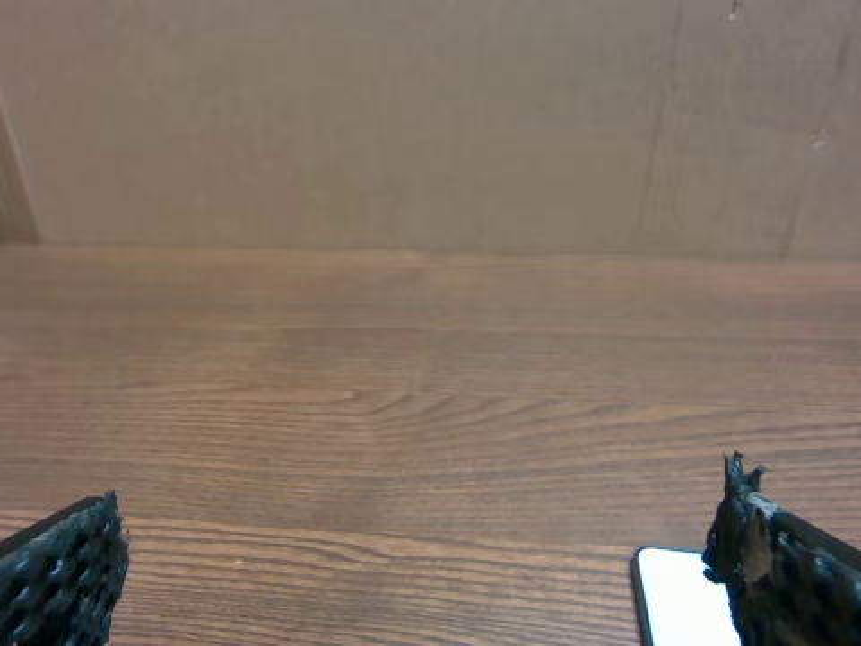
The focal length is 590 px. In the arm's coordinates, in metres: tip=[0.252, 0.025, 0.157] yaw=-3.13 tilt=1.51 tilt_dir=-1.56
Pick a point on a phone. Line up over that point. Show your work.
Phone: at (682, 602)
Spot straight below the gripper: below the picture
Offset right in the picture ~ 0.127 m
Offset up in the picture ~ 0.100 m
Picture right, in the arm's axes = (cos(yaw), sin(yaw)) = (cos(-3.13), sin(-3.13)) = (-1.000, -0.012)
Picture up, in the arm's axes = (-sin(yaw), cos(yaw)) = (0.012, -1.000)
Move = offset right * picture right + offset up * picture up = 0.127 * (-1.000, -0.012) + 0.100 * (0.012, -1.000) = (-0.126, -0.102) m
Target = tip + move = (0.252, 0.025) + (-0.126, -0.102) = (0.126, -0.077) m
Distance to move = sqrt((-0.126)**2 + (-0.102)**2) = 0.162 m
Lined up before the move (within 0.02 m)? 0.162 >= 0.02, so no
